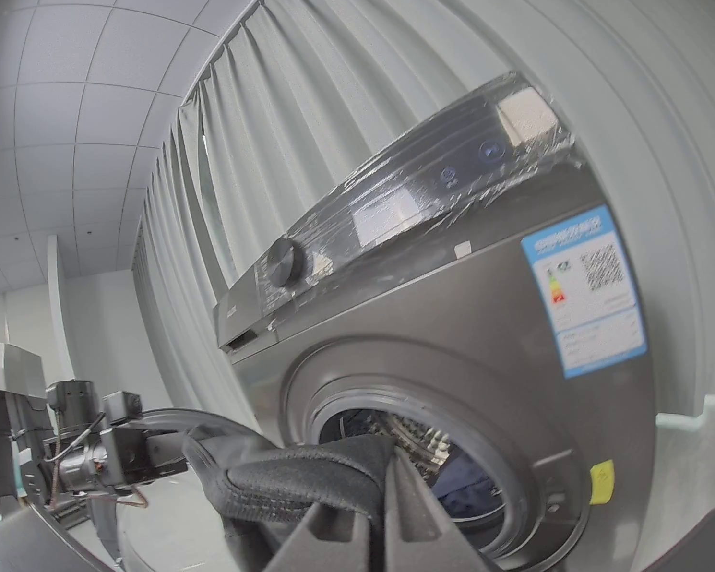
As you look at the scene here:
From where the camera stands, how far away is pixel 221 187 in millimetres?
1271

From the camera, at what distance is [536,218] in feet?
0.471

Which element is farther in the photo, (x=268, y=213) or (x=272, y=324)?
(x=268, y=213)

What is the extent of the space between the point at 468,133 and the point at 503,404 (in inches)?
8.48

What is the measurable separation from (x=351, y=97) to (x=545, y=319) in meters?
1.076

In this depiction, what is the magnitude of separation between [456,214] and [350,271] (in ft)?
0.353

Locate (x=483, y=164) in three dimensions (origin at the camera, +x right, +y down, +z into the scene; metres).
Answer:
(0.085, -0.086, 0.153)

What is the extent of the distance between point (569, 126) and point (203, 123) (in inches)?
77.91

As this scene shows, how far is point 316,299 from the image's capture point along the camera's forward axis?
27.0cm

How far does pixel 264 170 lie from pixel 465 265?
1.153 meters

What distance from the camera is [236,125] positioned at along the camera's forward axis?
1.196 m

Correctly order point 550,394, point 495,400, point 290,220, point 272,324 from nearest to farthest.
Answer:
point 550,394 → point 495,400 → point 272,324 → point 290,220

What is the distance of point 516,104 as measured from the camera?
136 mm

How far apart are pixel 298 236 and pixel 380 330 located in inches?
5.54

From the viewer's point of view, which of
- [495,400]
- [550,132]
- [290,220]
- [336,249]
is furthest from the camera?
[290,220]

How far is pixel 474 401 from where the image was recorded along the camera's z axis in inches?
7.56

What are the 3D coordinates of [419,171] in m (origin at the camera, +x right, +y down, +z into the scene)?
(0.048, -0.091, 0.185)

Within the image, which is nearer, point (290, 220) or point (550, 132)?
point (550, 132)

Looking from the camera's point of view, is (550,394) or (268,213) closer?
(550,394)

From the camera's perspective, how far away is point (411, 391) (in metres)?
0.231

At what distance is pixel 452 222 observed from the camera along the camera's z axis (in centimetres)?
17.7

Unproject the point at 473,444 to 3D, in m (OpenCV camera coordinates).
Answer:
(0.108, 0.146, 0.190)

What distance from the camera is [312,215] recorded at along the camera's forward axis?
0.875 ft
